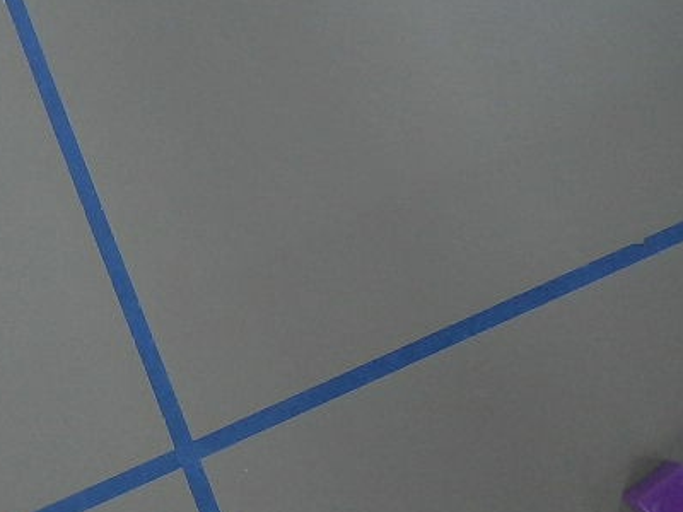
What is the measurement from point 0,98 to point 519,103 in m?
0.300

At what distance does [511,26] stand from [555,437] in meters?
0.231

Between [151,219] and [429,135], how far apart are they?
16.4 centimetres

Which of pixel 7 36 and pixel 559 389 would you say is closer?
pixel 559 389

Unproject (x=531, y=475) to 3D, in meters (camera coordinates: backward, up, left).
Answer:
(-0.421, -0.113, -0.098)

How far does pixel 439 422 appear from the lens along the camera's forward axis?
1.390ft

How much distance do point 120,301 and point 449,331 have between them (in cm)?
18.0

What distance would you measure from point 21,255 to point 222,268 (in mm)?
113

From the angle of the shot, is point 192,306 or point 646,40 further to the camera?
point 646,40

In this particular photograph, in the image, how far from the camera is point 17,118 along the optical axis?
44.9 centimetres

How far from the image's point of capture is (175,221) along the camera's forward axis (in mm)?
440

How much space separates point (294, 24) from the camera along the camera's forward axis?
1.510 ft

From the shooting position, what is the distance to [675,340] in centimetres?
43.3

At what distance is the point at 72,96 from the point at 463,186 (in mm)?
231

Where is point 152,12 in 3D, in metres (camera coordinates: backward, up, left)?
(-0.461, 0.144, 0.112)

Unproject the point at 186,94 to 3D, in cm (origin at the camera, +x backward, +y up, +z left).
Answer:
(-45.2, 9.3, 8.9)

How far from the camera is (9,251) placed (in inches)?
17.15

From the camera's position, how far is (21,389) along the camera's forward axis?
16.65 inches

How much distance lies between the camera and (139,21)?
1.507ft

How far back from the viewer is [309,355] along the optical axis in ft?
1.405
